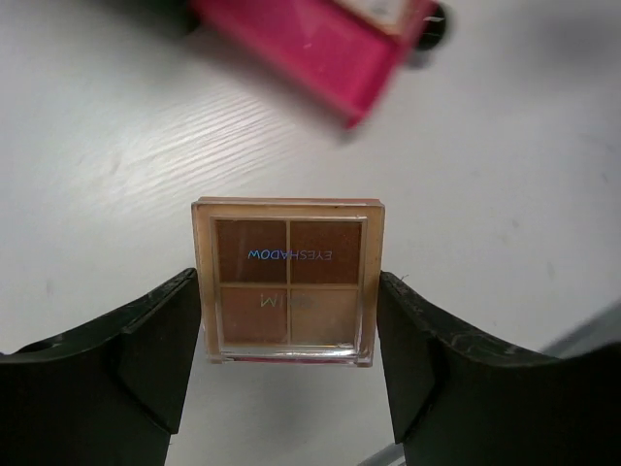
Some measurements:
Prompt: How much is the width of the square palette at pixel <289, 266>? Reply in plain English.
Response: The square palette at pixel <289, 266>: about 6.3 centimetres.

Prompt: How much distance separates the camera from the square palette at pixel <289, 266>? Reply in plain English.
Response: Around 13.1 centimetres.

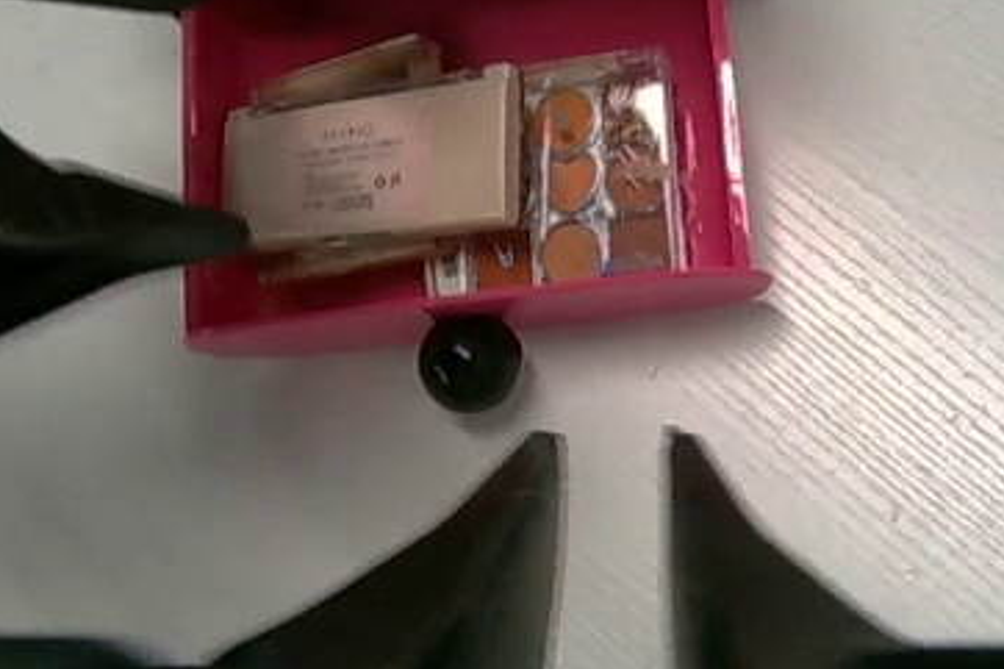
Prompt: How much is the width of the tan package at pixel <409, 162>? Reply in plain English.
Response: The tan package at pixel <409, 162>: about 4.1 centimetres.

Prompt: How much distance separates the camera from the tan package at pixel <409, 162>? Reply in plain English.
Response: Around 31.1 centimetres.

